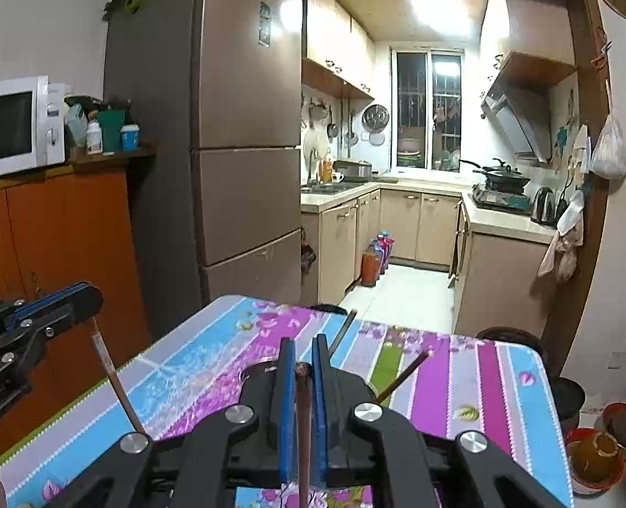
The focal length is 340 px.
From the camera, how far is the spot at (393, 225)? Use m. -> ~3.13 metres.
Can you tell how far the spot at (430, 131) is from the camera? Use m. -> ~3.27 metres.
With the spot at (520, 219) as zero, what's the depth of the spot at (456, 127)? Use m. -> ~1.51 metres.
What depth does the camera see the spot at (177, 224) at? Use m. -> ~0.99 metres.
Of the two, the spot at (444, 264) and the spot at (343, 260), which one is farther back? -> The spot at (444, 264).
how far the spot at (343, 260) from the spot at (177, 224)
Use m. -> ~1.47 metres.
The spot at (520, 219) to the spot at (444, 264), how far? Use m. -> ~1.41 metres.
